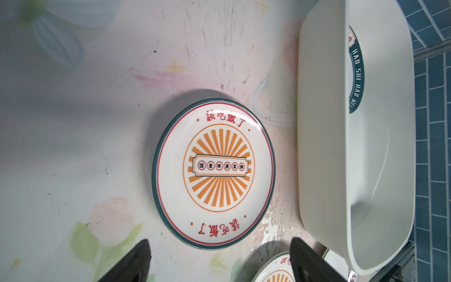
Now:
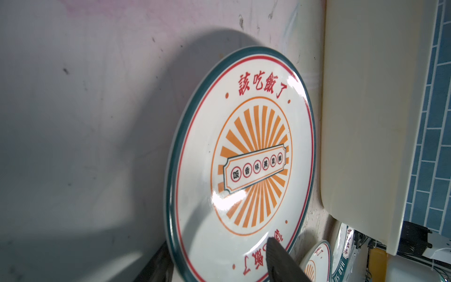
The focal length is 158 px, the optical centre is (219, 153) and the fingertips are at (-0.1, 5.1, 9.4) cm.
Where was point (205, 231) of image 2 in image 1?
[173, 189]
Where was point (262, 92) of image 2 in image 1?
[226, 121]
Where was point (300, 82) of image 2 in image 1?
[256, 119]
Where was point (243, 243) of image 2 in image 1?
[202, 213]
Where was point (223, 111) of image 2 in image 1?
[195, 127]
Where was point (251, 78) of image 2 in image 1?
[216, 113]
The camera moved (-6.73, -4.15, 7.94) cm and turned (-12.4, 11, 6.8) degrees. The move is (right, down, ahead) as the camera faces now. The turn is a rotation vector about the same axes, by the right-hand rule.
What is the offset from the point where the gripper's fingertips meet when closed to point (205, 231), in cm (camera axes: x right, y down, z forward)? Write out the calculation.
Match in image 1: (173, 189)
Lens distortion: small
Corrected for the turn = (173, 189) rotated by (12.4, -11, -6.8) degrees = (143, 163)
Shift in y = 163 - 231 = -68 px
Pixels from centre = 163 - 153 = 10 px
Depth = (focal length * move down - pixels from centre * move ahead) / shift = (158 * (-4.15) - 10 * 7.94) / (-68) = (-655.7 - 79.4) / (-68) = -735.1 / (-68) = 10.8 cm
Right of the camera ≈ -1.0 cm
Down from the camera ≈ 4.9 cm
From the fingertips = (right, down, depth) - fingertips = (-1.0, 4.9, 10.8) - (-0.1, 5.1, 9.4) = (-0.9, -0.2, 1.4) cm
Would the fingertips close on that exact spot? maybe
